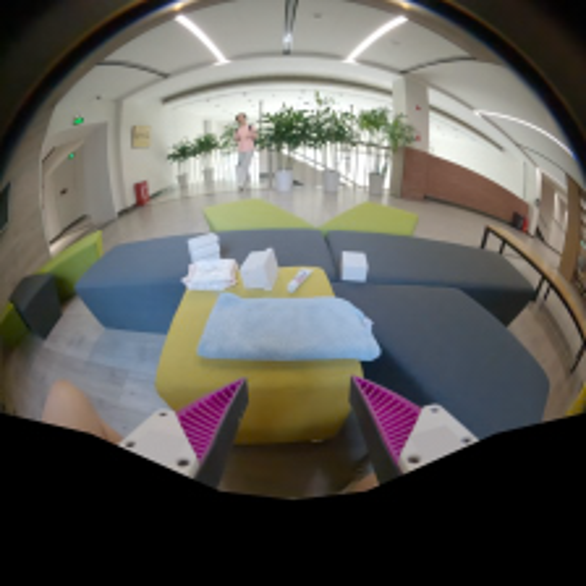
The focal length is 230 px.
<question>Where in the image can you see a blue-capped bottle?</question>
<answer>I can't find the blue-capped bottle in this picture.</answer>
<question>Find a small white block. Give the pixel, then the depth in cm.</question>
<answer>(x=354, y=265), 71.9 cm</answer>
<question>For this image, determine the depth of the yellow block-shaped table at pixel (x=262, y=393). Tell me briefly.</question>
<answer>About 39.5 cm from the camera.</answer>
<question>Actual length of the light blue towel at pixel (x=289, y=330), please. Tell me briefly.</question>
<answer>I'd guess 35.6 cm.</answer>
